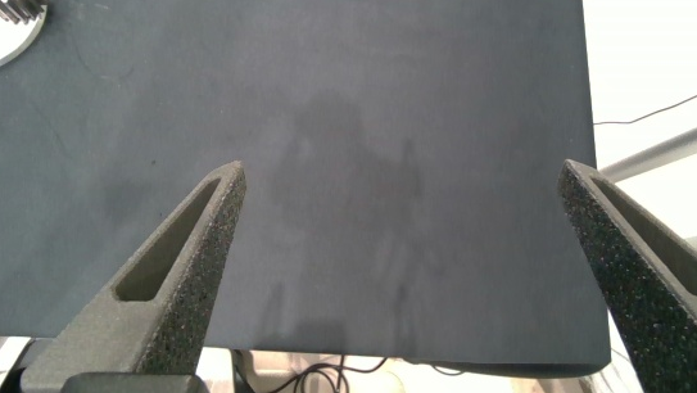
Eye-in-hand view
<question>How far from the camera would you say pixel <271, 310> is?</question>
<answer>332 millimetres</answer>
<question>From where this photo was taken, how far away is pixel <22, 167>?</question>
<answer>339 millimetres</answer>
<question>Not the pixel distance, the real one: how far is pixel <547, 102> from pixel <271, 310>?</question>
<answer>324 millimetres</answer>
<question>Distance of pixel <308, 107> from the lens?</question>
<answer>376 millimetres</answer>
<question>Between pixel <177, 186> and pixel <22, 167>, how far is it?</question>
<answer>120 millimetres</answer>
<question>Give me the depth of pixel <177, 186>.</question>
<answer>347 millimetres</answer>
